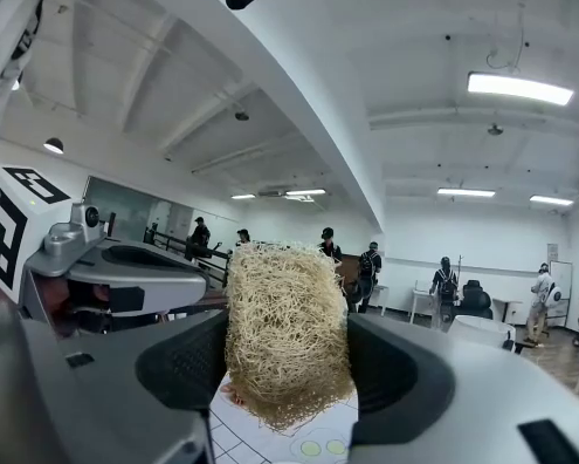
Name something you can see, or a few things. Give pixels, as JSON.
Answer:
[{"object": "scrubber", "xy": [285, 335]}]

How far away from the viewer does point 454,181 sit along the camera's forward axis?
114.12 inches

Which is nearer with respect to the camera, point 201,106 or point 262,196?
point 201,106

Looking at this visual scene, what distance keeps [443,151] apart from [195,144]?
5757mm

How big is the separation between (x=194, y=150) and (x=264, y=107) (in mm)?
3041

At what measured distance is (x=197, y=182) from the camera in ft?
20.46

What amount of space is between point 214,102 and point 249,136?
1.04 metres

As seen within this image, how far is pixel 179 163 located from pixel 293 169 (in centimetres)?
426.9

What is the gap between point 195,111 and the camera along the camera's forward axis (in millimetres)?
3025

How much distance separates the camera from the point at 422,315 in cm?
358.3

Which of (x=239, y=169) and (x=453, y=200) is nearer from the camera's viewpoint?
(x=453, y=200)

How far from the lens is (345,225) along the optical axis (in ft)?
16.87

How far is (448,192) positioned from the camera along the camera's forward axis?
2.74 m

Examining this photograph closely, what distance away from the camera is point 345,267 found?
489.3 centimetres

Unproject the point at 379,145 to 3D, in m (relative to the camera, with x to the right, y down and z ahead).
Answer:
(1.715, -1.645, 2.980)

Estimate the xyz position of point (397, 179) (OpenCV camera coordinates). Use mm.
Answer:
(2435, -1181, 3573)

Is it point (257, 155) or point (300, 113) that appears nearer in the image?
point (300, 113)

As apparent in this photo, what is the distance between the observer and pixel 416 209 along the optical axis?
4.05m
